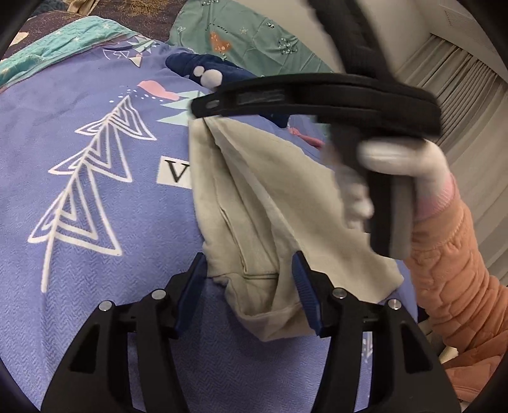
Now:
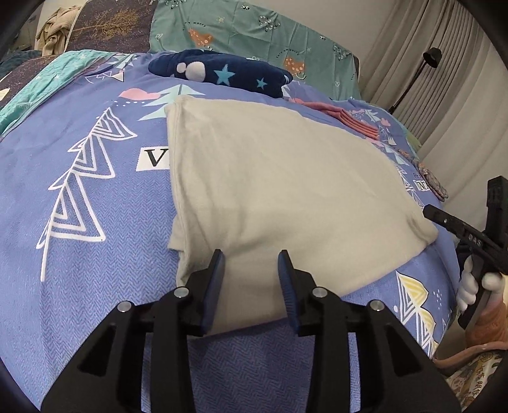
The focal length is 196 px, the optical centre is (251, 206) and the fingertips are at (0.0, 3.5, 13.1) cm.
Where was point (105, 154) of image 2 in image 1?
[121, 151]
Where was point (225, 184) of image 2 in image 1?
[244, 217]
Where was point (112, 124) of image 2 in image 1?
[130, 116]
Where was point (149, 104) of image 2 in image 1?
[167, 105]
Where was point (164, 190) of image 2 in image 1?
[188, 212]
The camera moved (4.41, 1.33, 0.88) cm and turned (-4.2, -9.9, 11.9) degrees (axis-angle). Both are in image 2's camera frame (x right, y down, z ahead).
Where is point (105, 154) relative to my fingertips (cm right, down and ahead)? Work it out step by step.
In image 1: (121, 151)
Lens distortion: too large to triangulate
Depth: about 14.6 cm
Right of the camera: about -14.2 cm
Down from the camera: about -5.0 cm
Offset = (right, down, depth) - fingertips = (-14.2, -5.0, 14.6) - (0.0, 3.5, 13.1) = (-14.2, -8.5, 1.5) cm
If I closed now, would that point be between the fingertips? no
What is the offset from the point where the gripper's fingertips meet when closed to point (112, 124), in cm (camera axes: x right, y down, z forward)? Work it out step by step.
In image 1: (130, 116)
Lens distortion: too large to triangulate
Depth: about 17.3 cm
Right of the camera: about -16.5 cm
Down from the camera: about -9.8 cm
Offset = (right, down, depth) - fingertips = (-16.5, -9.8, 17.3) - (0.0, 3.5, 13.1) = (-16.5, -13.3, 4.2) cm
If I closed now, would that point be between the fingertips? no
